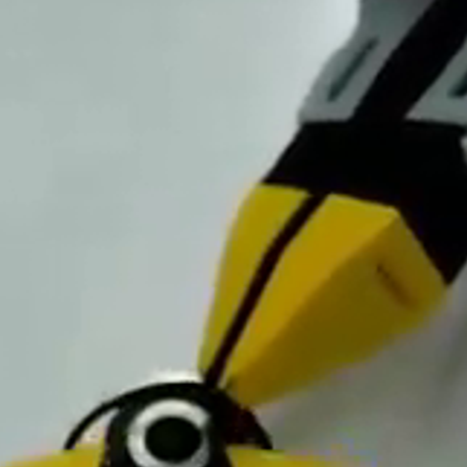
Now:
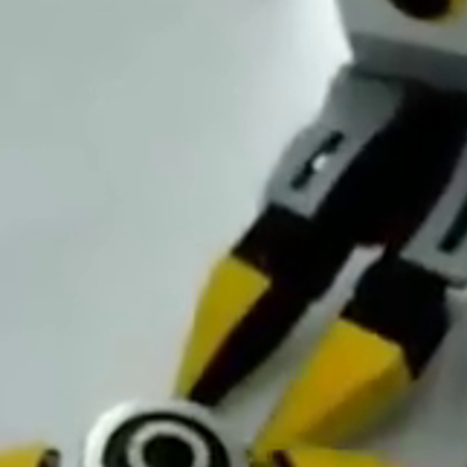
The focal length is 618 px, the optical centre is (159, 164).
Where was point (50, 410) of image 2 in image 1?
[64, 392]
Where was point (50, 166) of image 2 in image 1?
[64, 131]
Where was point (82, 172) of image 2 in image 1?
[97, 132]
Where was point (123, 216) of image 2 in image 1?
[140, 174]
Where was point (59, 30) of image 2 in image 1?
out of view
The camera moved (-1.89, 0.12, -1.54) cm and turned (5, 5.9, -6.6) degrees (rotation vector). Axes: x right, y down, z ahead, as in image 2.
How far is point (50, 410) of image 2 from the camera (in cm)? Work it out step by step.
In image 1: (64, 392)
Lens distortion: too large to triangulate
Depth by eye ≈ 16.7 cm
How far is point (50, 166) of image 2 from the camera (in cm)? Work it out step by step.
In image 1: (64, 131)
Lens distortion: small
Without the rotation = (64, 131) rotated by (-5, -5.9, 6.6) degrees = (-1, 170)
Shift in x = -1 − 50 = -51 px
Pixels from centre = -1 − 159 = -160 px
Depth = (focal length × move right − pixels from centre × move ahead) / shift = (618 × (-1.89) − (-160) × (-1.54)) / (-51) = (-1168.02 − 246.4) / (-51) = -1414.42 / (-51) = 27.7 cm
